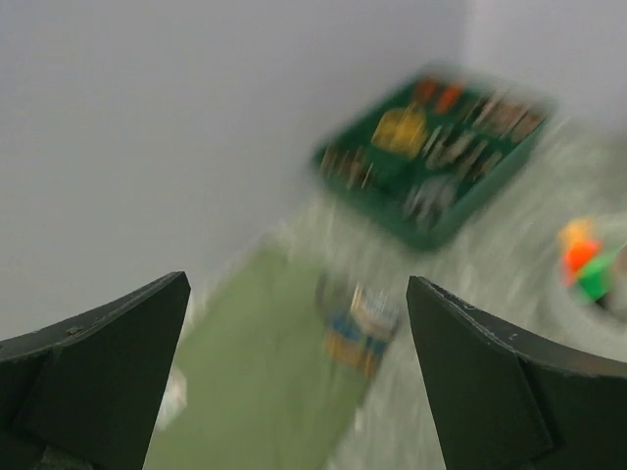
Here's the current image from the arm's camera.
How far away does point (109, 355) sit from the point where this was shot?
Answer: Approx. 3.6 inches.
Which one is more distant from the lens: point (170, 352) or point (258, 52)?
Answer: Point (258, 52).
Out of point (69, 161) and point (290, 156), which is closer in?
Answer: Point (69, 161).
